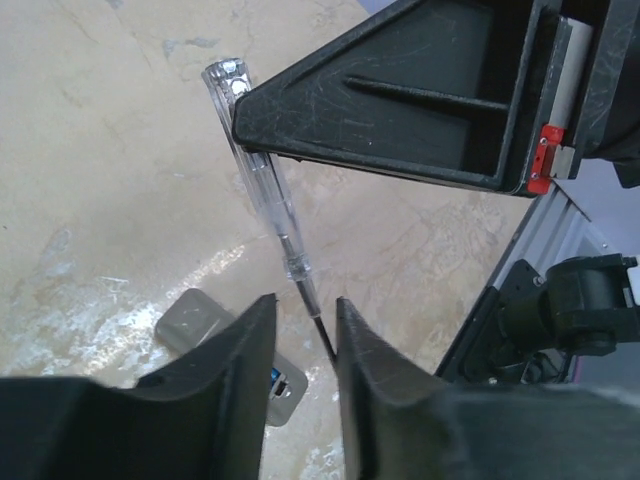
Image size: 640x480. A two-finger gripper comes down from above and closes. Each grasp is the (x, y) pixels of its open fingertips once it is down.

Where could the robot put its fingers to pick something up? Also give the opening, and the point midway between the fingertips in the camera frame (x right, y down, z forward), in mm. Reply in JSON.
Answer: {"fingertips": [[155, 302], [224, 343]], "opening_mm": 65, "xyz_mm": [-112, 66, 321]}

